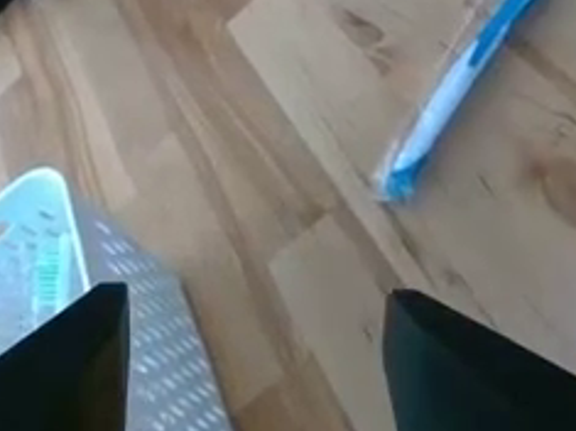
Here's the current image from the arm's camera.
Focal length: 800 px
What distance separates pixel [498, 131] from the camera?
About 31.1 cm
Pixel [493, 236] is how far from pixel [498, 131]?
About 4.4 cm
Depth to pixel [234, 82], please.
About 40.5 cm
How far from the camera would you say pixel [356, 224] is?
About 32.8 cm
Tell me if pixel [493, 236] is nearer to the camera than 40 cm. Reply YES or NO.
YES
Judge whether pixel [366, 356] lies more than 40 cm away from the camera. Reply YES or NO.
NO
